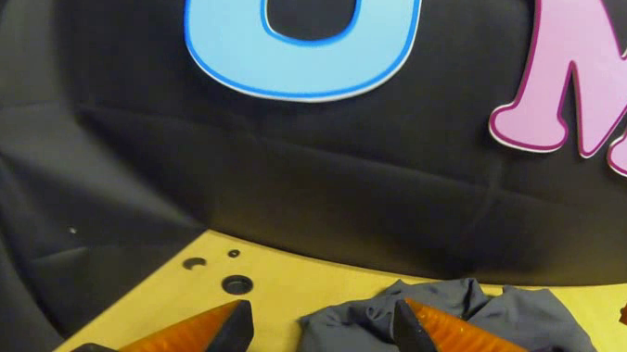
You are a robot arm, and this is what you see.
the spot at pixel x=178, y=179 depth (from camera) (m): 0.480
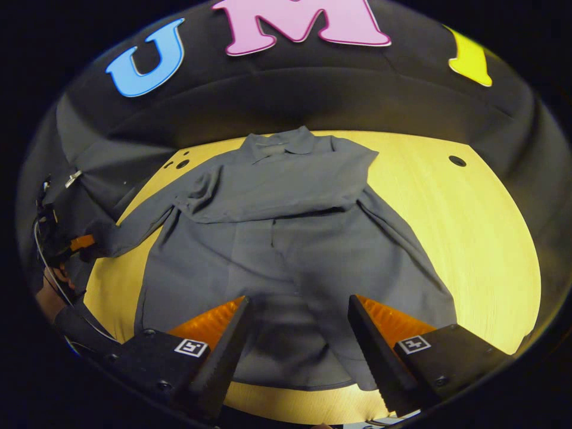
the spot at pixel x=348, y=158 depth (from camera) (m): 0.383
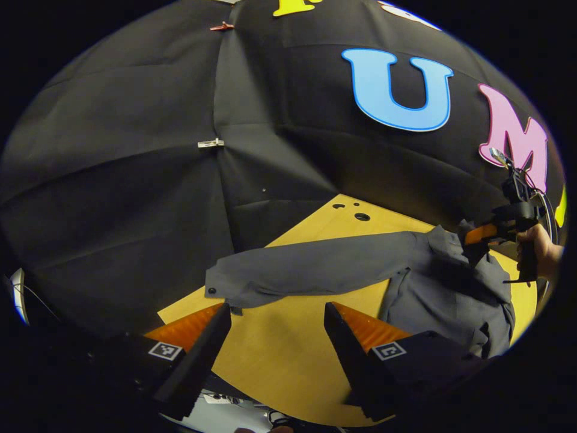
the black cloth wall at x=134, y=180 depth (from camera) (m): 0.432
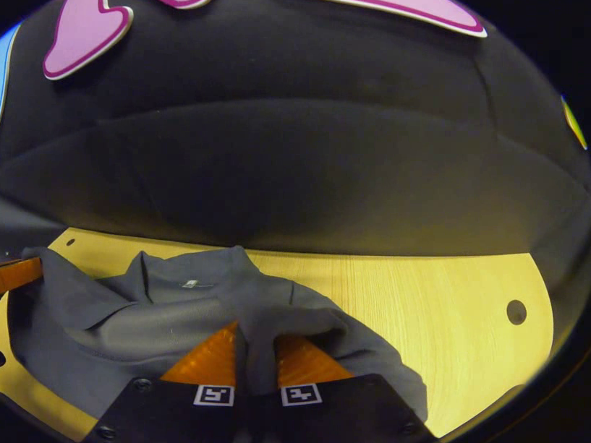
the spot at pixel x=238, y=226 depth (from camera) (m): 0.277
